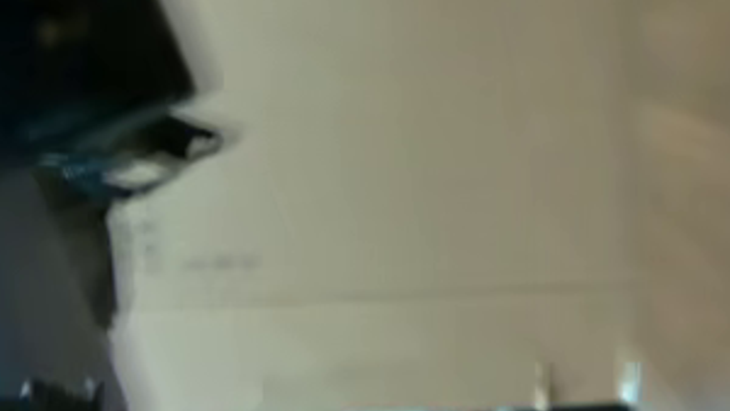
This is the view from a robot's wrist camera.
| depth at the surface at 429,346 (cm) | 93.7 |
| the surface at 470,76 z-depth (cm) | 85.1 |
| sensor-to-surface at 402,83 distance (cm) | 85.9 |
